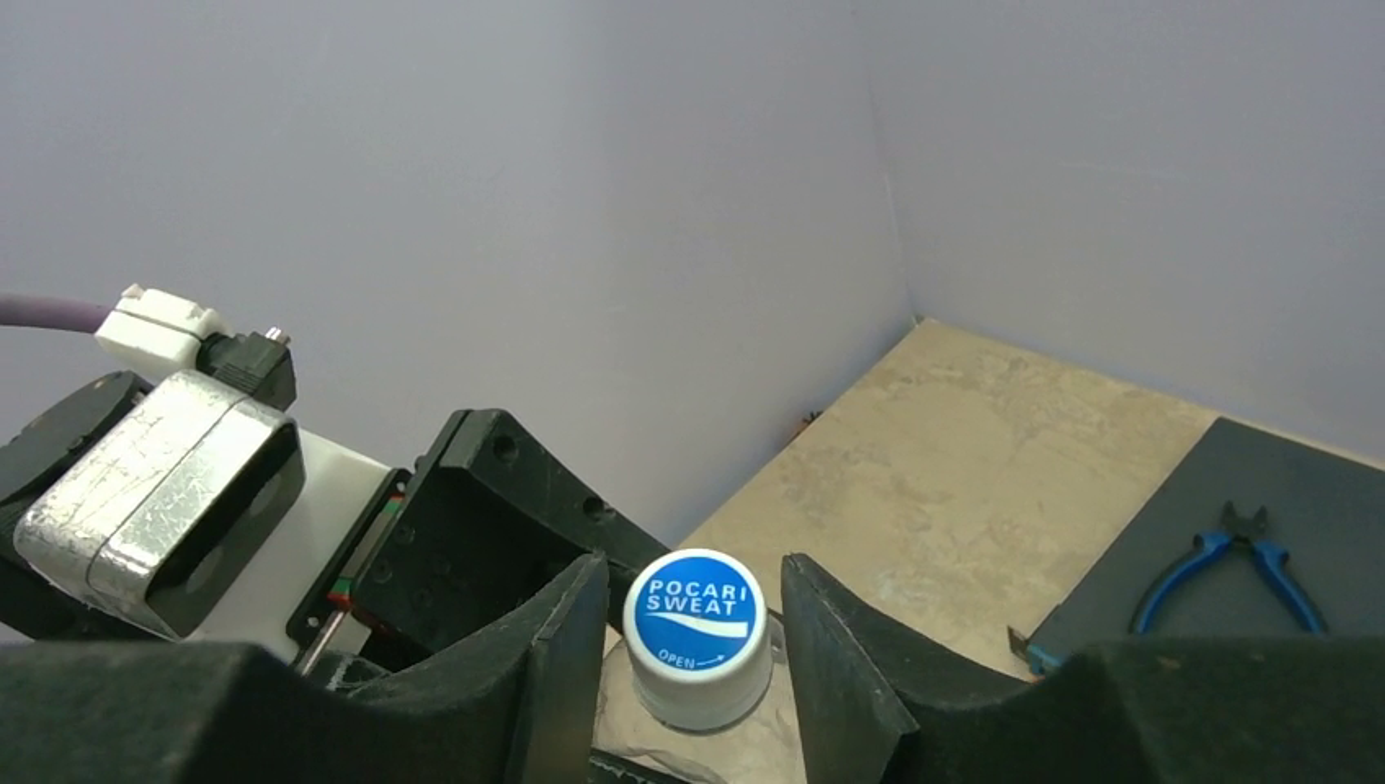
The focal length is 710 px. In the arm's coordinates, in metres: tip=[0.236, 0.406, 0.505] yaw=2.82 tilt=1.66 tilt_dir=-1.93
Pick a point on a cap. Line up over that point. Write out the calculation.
Cap: at (694, 600)
Going straight down, the gripper lands at: (699, 584)
Offset right in the image ≈ -0.002 m
Offset up in the image ≈ -0.003 m
Image right, in the arm's axes = (cos(yaw), sin(yaw)) = (cos(2.82), sin(2.82)) = (-0.949, 0.316)
Image up, in the arm's axes = (-sin(yaw), cos(yaw)) = (-0.316, -0.949)
Move = offset right · image right + offset up · image up = -0.002 · (-0.949, 0.316) + (-0.003) · (-0.316, -0.949) = (0.003, 0.002) m
Goal = tip + move = (0.236, 0.406) + (0.003, 0.002) = (0.239, 0.408) m
Length of the move = √(0.003² + 0.002²) = 0.004 m
Lined up before moving (within 0.02 m)? 0.004 < 0.02, so yes
